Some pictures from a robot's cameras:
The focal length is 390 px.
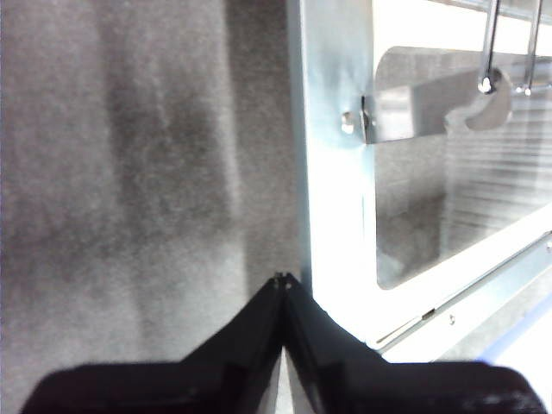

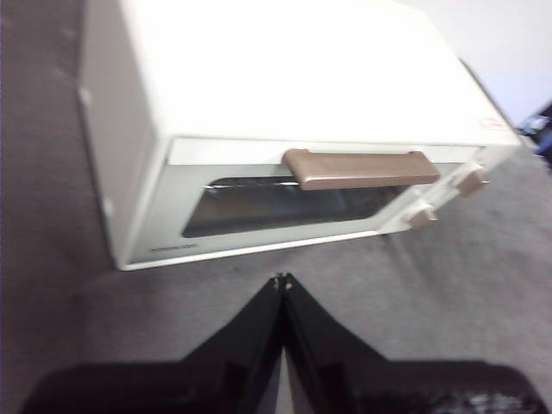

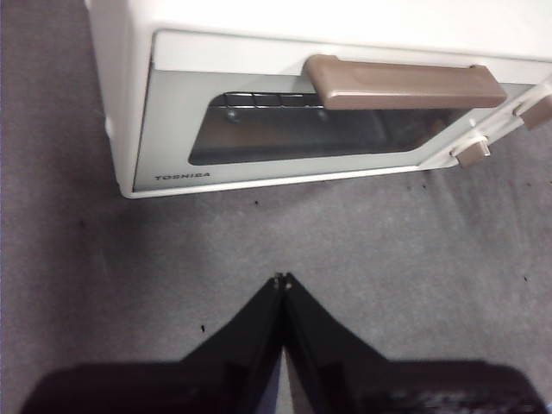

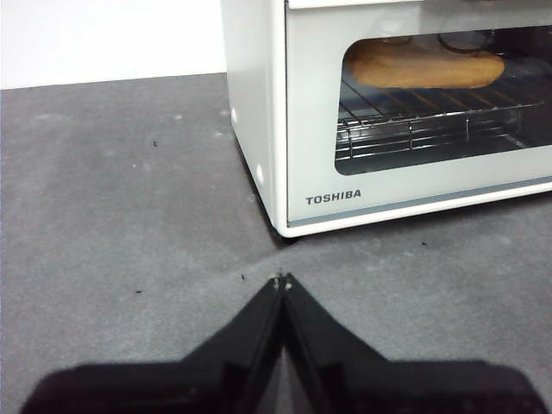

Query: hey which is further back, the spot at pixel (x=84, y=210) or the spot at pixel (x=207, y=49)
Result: spot at pixel (x=207, y=49)
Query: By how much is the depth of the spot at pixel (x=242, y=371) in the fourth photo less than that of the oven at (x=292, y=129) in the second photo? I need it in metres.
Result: 0.173
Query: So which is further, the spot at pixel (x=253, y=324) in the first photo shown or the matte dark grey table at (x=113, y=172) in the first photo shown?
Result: matte dark grey table at (x=113, y=172) in the first photo shown
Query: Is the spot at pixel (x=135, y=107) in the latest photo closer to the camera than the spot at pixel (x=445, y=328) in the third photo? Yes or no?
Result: No
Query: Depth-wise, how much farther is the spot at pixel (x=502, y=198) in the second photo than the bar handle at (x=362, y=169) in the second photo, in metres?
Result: 0.465
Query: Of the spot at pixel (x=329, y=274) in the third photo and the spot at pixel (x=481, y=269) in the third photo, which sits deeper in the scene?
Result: spot at pixel (x=481, y=269) in the third photo
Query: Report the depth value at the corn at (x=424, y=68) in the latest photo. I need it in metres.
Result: 0.339
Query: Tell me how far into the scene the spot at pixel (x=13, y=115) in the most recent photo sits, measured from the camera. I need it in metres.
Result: 0.542
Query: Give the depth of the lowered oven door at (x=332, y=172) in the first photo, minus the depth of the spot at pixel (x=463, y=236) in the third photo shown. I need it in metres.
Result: -0.342
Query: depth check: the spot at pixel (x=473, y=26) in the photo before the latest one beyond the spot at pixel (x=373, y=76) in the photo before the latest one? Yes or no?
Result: Yes
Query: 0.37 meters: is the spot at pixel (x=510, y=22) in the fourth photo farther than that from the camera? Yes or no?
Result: No
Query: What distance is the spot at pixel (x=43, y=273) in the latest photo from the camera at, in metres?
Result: 0.291
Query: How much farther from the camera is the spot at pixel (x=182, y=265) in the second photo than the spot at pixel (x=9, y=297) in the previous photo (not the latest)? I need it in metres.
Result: 0.112
